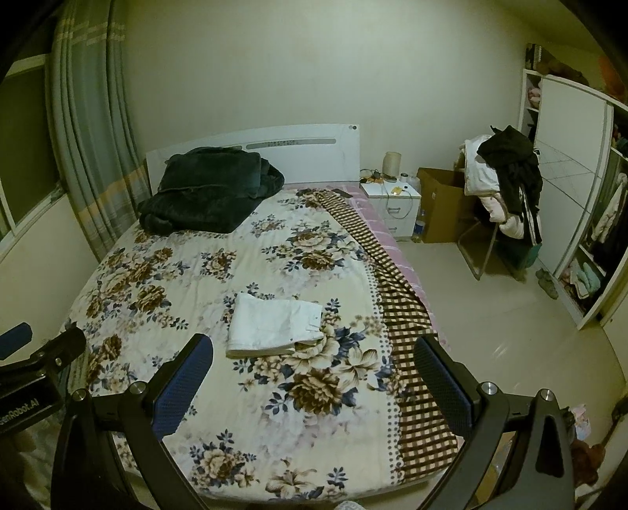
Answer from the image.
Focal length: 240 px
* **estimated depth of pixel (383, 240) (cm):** 122.6
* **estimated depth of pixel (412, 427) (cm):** 54.6
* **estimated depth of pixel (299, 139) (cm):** 172.1
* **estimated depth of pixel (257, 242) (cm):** 121.9
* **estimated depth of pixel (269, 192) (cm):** 164.2
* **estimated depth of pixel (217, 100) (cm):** 145.4
